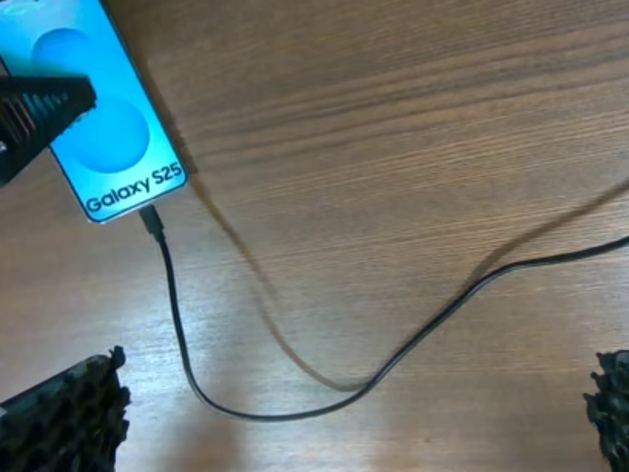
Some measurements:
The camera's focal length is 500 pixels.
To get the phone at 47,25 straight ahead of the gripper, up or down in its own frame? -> Go up.
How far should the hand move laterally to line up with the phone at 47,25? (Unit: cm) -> Best guess: 20.1 cm to the left.
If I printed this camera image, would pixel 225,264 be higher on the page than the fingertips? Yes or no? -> Yes.
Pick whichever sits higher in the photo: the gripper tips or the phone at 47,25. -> In the photo, the phone at 47,25 appears higher than the gripper tips.
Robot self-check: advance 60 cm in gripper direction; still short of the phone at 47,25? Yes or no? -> No
